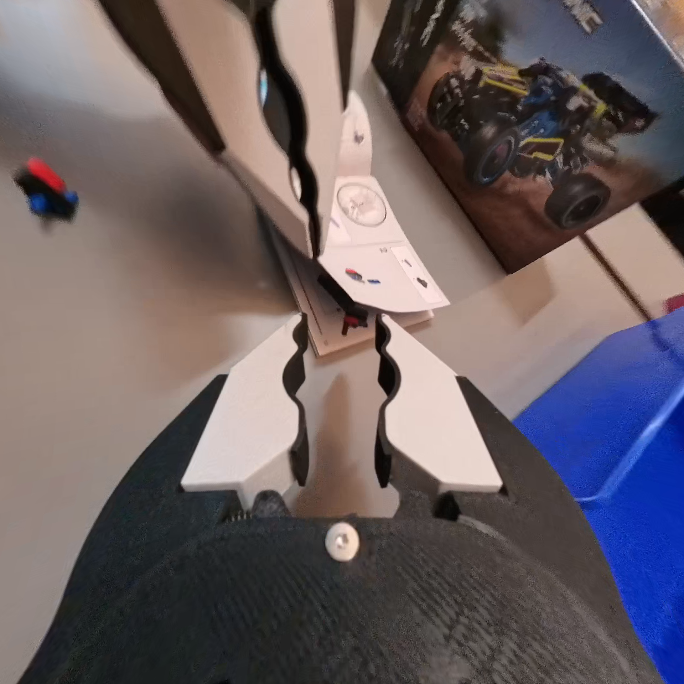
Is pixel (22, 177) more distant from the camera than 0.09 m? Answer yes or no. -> Yes
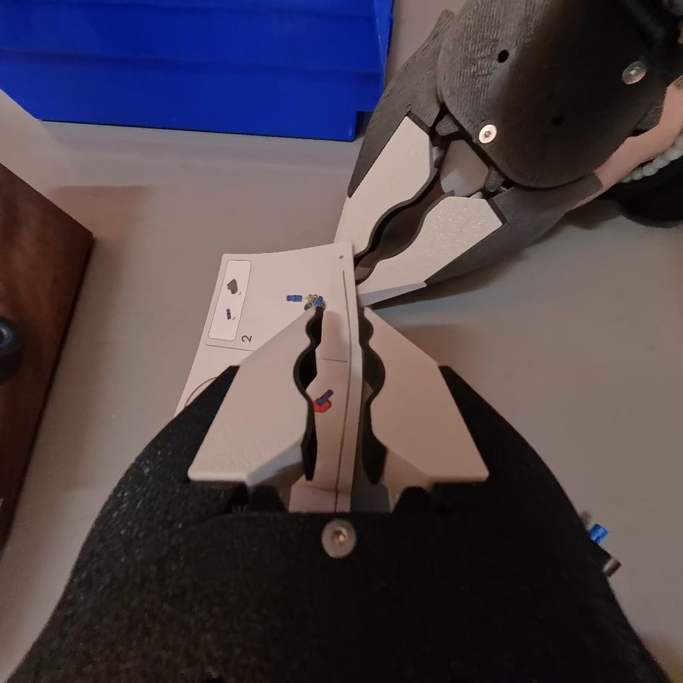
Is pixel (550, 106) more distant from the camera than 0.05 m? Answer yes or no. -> Yes
